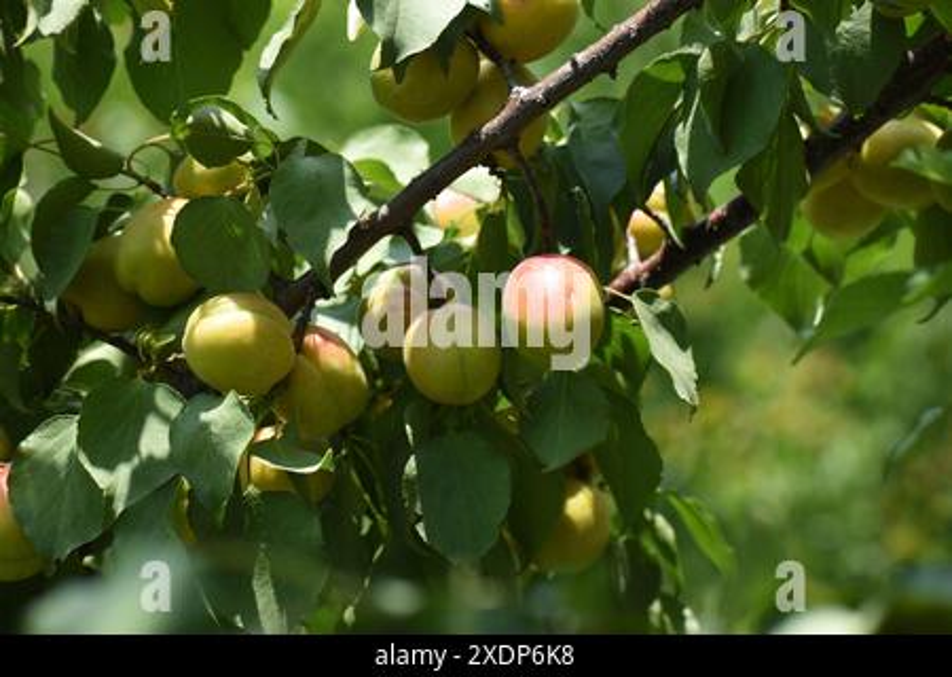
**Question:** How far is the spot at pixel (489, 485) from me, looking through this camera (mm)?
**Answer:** about 1059mm

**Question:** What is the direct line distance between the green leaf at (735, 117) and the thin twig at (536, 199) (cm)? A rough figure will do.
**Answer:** about 9cm

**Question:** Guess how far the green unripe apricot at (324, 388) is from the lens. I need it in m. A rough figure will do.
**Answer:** about 1.07m

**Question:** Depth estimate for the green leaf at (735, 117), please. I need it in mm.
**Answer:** about 1078mm

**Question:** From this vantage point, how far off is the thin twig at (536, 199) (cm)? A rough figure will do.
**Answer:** about 111cm

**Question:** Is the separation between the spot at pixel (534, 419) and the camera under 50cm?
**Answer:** no

